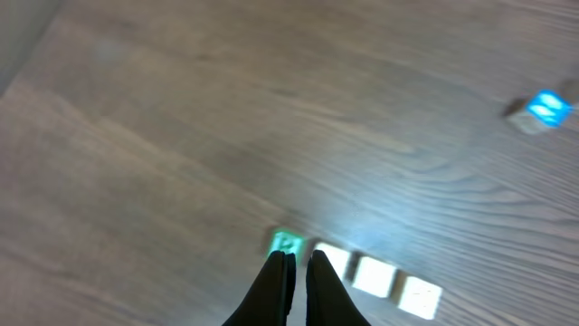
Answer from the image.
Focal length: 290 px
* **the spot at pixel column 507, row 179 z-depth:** 31.2 centimetres
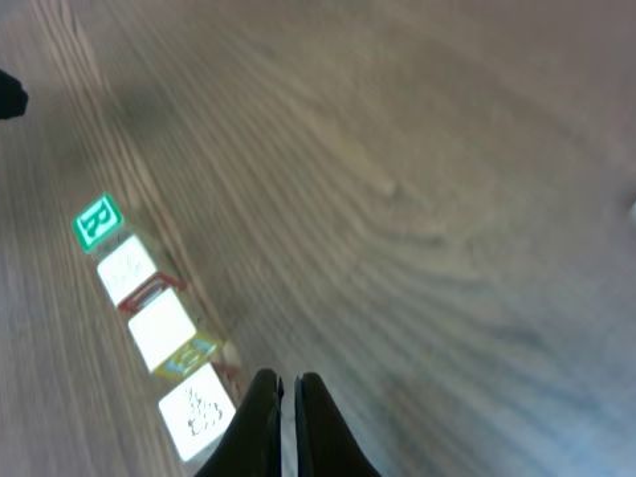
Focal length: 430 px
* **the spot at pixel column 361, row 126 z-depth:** 26.3 centimetres
